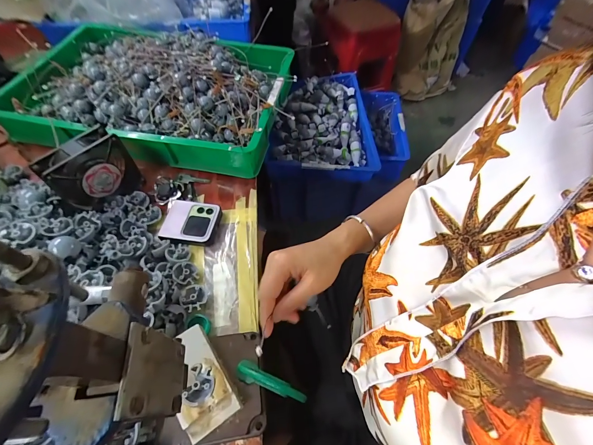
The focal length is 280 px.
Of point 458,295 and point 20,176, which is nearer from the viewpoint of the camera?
point 458,295

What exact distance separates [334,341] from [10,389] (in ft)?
1.36

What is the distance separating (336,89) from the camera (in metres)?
1.23

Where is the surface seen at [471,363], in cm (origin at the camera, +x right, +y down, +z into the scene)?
(12.2, 9.8, 19.4)

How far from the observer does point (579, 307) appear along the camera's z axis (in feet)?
0.47

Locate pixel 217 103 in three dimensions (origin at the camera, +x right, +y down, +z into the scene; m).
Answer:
(-0.157, -0.237, 0.554)

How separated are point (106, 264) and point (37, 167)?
0.19 metres

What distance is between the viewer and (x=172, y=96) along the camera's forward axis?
0.58 metres

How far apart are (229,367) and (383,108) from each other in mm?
1379

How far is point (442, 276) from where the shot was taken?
9.47 inches

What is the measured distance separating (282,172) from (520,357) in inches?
30.62

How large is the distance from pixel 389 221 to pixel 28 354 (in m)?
0.38

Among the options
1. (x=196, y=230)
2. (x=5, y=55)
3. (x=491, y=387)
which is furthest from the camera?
(x=5, y=55)

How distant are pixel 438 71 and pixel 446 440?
2867mm

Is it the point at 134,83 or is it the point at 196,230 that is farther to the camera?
the point at 134,83

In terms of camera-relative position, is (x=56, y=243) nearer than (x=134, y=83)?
Yes

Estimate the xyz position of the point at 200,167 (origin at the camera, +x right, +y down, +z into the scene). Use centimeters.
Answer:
(-19.2, -11.0, 55.6)

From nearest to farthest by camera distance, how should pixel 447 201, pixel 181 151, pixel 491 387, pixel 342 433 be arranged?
pixel 491 387 → pixel 447 201 → pixel 342 433 → pixel 181 151

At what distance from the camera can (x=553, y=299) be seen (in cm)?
15.6

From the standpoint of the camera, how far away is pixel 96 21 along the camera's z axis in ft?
2.80

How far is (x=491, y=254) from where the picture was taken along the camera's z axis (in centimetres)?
20.5

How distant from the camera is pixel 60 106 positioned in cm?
59.0

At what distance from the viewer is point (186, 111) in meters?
0.57
